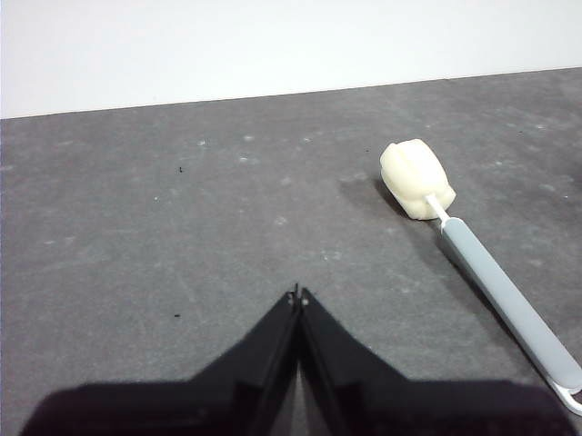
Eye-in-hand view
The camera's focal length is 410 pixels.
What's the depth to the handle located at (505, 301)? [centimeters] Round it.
27 cm from the camera.

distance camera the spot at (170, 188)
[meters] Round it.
Its depth is about 0.45 m.

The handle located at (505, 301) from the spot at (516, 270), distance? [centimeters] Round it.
My estimate is 6 cm.

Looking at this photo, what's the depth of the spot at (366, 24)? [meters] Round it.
Estimated at 0.70 m.

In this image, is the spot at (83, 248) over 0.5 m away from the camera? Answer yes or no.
No.

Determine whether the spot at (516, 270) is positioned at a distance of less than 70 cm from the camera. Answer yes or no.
Yes.

